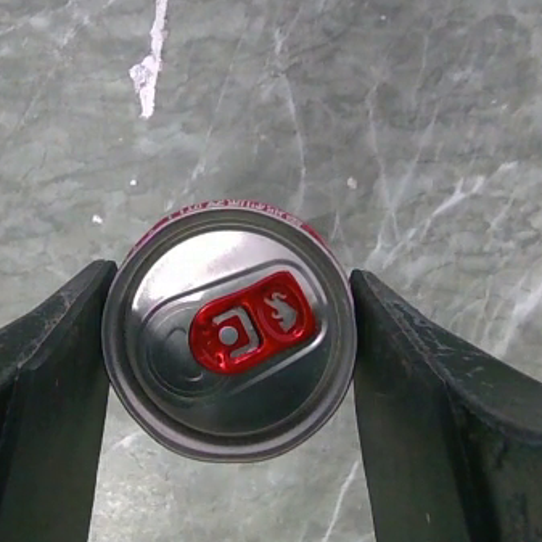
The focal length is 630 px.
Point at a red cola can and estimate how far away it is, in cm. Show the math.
Location: (229, 324)
Opposite edges: (229, 200), (229, 460)
Apparent size = 460 − 200 = 260 px
Real size ≈ 5.2 cm
Depth = focal length × real size ÷ apparent size = 630 × 5.2 ÷ 260 = 12.6 cm
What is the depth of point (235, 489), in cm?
27.8
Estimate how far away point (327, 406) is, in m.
0.126
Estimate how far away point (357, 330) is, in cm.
13.3
